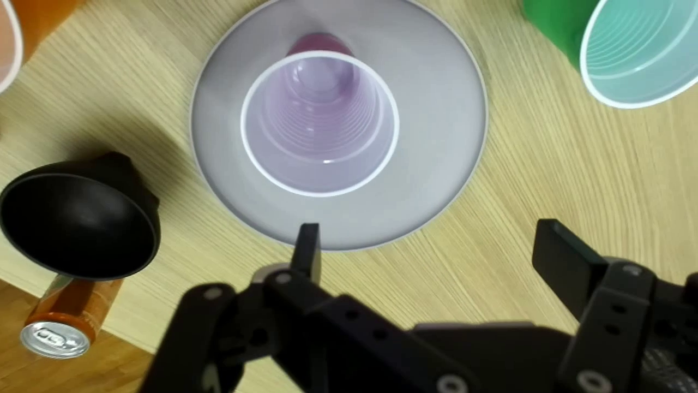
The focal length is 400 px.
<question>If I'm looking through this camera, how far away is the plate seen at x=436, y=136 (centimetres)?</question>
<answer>approximately 37.6 centimetres</answer>
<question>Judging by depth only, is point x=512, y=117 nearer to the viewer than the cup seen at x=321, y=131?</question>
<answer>no</answer>
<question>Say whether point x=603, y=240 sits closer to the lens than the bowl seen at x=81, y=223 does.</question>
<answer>no</answer>
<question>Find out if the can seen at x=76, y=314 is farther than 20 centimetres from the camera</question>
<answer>yes</answer>
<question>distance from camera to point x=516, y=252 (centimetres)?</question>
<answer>approximately 49.1 centimetres</answer>
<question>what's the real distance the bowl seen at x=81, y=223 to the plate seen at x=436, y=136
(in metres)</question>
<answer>approximately 0.349 metres</answer>
